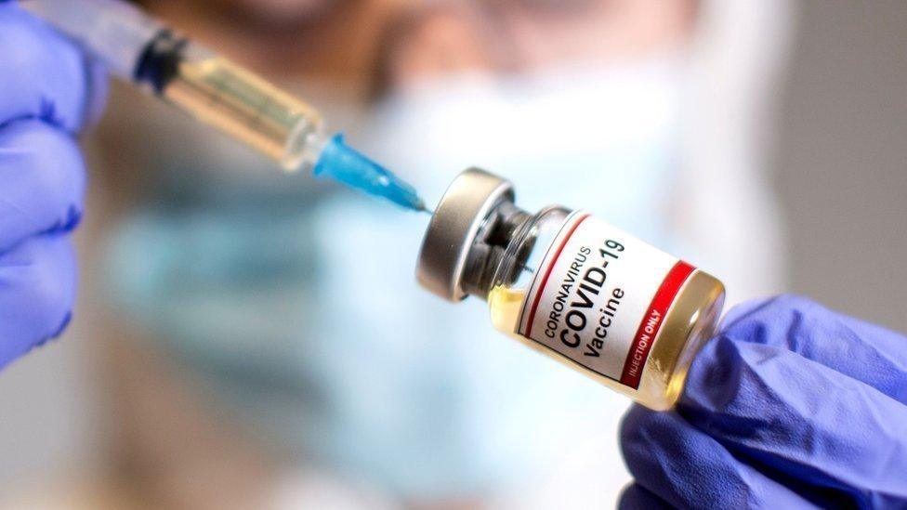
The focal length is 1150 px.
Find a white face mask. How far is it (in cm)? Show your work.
Location: (373, 307)
Endpoints: (229, 396), (675, 131)
Size in pixels = √((675 − 229)² + (396 − 131)²) = 519 px
Actual size ≈ 12.8 cm
Depth = focal length × actual size / size in pixels = 1150 × 12.8 / 519 = 28.4 cm
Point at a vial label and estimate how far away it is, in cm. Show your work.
Location: (601, 298)
Endpoints: (590, 369), (612, 226)
Size in pixels = √((612 − 590)² + (369 − 226)²) = 145 px
Actual size ≈ 2.3 cm
Depth = focal length × actual size / size in pixels = 1150 × 2.3 / 145 = 18.2 cm
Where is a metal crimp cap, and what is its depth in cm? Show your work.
Location: (458, 230)
Endpoints: (429, 290), (486, 172)
Size in pixels = √((486 − 429)² + (290 − 172)²) = 131 px
Actual size ≈ 2.2 cm
Depth = focal length × actual size / size in pixels = 1150 × 2.2 / 131 = 19.3 cm
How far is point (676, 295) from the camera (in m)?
0.182
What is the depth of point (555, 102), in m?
0.275
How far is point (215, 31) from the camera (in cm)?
27.2
